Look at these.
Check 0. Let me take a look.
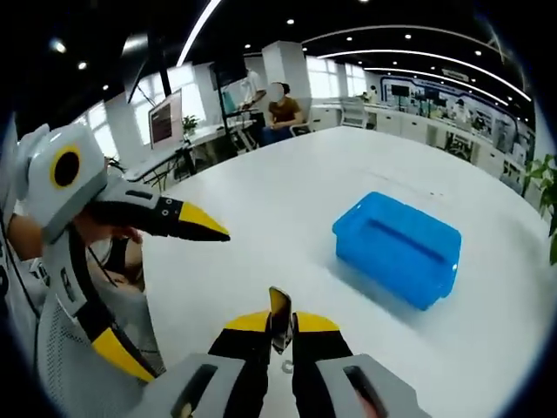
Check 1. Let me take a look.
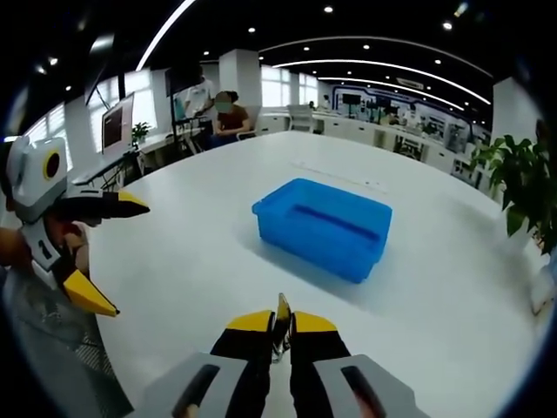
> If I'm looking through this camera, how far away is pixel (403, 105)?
11.8 ft
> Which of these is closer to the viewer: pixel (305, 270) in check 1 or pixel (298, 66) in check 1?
pixel (305, 270) in check 1
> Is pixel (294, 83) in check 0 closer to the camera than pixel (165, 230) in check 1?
no
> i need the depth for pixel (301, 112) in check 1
8.1 ft
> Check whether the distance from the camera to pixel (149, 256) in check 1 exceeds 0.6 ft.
yes
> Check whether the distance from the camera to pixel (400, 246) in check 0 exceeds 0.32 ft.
yes
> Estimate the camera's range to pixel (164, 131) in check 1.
11.0 ft
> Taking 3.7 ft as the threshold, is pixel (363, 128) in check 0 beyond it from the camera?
yes
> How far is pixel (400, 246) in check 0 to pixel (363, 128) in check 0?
8.8 ft
